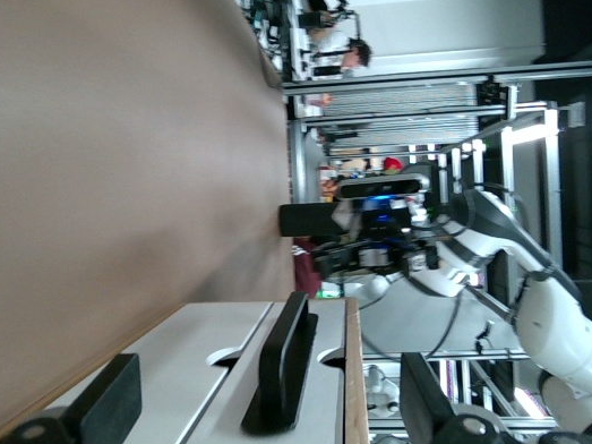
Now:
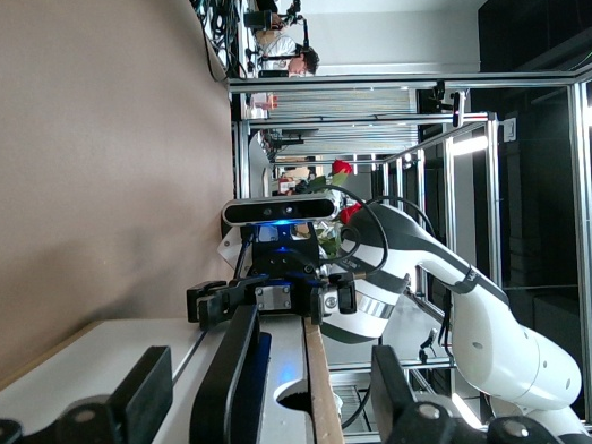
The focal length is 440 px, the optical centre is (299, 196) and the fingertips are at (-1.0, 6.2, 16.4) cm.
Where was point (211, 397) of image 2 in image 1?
[271, 352]
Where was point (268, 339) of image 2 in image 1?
[316, 318]
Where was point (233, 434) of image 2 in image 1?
[287, 378]
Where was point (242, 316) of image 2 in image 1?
[295, 300]
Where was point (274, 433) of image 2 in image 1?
[316, 381]
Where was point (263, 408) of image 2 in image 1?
[309, 365]
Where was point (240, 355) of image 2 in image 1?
[293, 323]
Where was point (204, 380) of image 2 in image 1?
[266, 340]
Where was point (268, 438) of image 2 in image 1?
[312, 384]
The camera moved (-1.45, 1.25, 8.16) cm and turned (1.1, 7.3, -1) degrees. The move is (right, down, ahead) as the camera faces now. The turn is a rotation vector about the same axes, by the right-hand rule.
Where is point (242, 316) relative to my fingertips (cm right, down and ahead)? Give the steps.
Same point in image 1: (295, 300)
Lens distortion: small
Corrected for the turn = (295, 300) rotated by (-1.1, -7.3, 1) degrees = (236, 309)
Shift in y = 309 − 316 = -7 px, too small to triangulate
Estimated depth ≈ 24.0 cm
Right of the camera = (x − centre x) × depth ÷ focal length = (242 − 299) × 24.0 ÷ 440 = -3.1 cm
Down from the camera = (y − centre y) × depth ÷ focal length = (316 − 196) × 24.0 ÷ 440 = 6.5 cm
Offset = (right, down, depth) − fingertips = (-3.1, 6.5, 24.0) − (-1.0, 6.2, 16.4) = (-2.1, 0.3, 7.6) cm
Would the fingertips close on that exact spot? no
